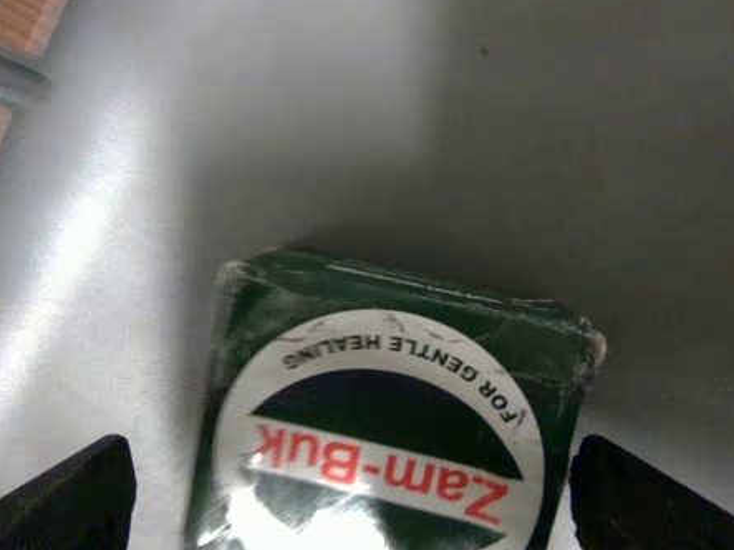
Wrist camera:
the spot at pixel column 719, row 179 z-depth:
10.4 centimetres
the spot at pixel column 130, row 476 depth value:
9.6 centimetres
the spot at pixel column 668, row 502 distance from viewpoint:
7.2 centimetres
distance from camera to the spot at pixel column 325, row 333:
8.9 centimetres
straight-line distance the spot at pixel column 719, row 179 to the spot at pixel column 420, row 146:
5.7 centimetres
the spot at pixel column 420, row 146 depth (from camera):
10.8 centimetres
